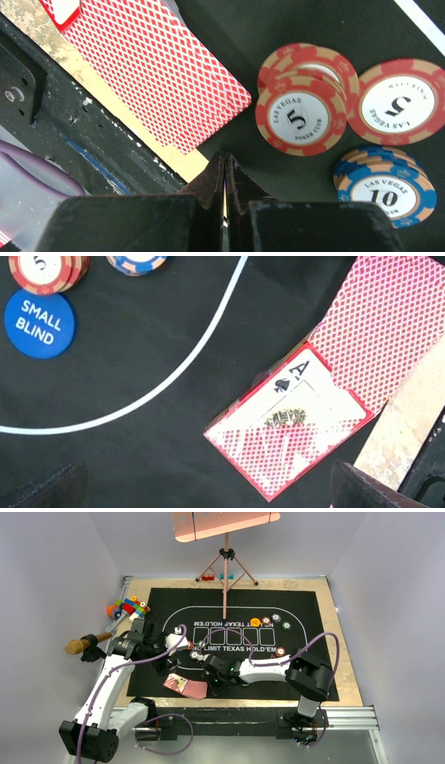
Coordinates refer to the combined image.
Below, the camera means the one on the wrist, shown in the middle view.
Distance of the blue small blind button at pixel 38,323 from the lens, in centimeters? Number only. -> 28.1
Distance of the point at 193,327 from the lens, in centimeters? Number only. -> 28.0
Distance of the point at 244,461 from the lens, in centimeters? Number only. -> 27.1
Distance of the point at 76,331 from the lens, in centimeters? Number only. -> 28.5
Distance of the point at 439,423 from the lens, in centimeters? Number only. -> 27.9
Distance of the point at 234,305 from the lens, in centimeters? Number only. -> 27.6
